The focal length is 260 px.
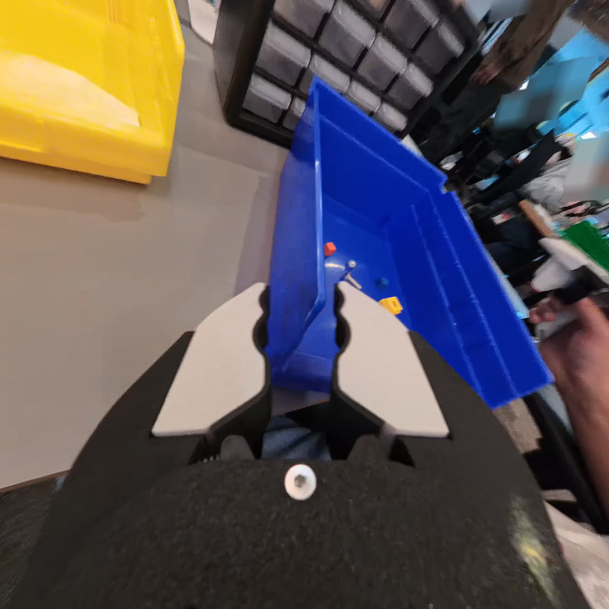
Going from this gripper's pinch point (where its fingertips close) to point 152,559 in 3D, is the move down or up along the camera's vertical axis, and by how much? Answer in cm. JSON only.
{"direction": "down", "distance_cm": 5.0}

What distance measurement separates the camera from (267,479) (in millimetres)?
49

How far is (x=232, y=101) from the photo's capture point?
0.299 metres

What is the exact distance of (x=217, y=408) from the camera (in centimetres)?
6.7

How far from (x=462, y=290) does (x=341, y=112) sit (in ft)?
0.775

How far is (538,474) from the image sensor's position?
0.390 metres

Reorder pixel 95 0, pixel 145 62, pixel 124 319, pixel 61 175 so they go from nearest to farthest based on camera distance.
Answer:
1. pixel 124 319
2. pixel 61 175
3. pixel 145 62
4. pixel 95 0

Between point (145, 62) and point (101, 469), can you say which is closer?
point (101, 469)

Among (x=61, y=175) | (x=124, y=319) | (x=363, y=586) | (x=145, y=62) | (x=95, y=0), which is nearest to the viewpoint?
(x=363, y=586)

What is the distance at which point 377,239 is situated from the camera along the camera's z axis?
0.380 m

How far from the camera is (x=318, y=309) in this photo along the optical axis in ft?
0.373

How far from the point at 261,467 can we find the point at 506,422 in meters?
2.182

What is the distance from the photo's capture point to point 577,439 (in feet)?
1.167

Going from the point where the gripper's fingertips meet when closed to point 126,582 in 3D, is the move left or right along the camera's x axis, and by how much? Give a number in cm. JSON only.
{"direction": "left", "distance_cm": 2.5}

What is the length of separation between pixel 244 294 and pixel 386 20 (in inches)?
14.60

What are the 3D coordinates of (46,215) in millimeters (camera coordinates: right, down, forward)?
(-167, -57, 165)

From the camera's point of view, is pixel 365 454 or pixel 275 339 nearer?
pixel 365 454

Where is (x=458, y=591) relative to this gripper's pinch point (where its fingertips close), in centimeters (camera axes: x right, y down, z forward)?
(2.4, 5.2, -10.6)

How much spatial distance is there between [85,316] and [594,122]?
752.0 cm

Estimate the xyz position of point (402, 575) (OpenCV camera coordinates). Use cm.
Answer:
(1.5, 4.1, 3.9)

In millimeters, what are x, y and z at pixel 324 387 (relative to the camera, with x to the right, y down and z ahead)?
(13, 53, 165)

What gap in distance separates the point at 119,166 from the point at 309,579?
0.238 metres

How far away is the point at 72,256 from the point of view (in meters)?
0.162

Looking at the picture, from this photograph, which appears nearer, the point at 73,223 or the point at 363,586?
the point at 363,586

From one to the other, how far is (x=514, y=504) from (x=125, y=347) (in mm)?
180

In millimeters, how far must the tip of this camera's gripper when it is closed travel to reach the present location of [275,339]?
40

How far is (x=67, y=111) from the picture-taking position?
0.148 m
